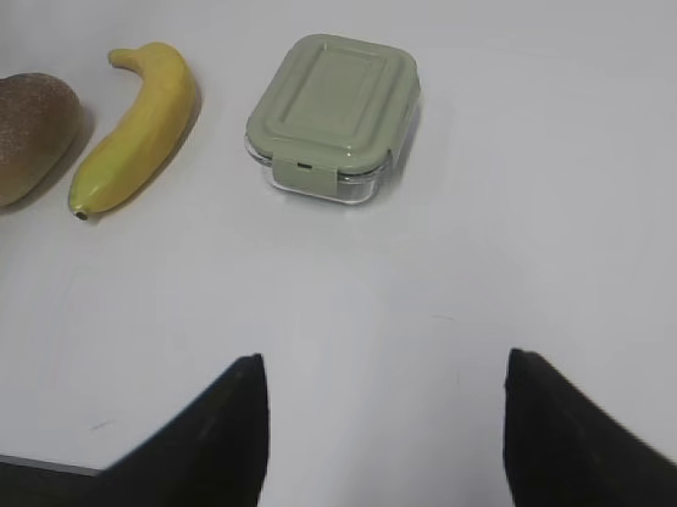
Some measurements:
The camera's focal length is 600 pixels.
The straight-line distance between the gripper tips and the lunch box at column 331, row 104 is 13.6 inches.
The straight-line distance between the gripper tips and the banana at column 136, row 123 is 15.5 inches.
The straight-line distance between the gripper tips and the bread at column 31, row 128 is 15.9 inches.
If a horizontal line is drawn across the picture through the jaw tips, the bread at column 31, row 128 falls above it.
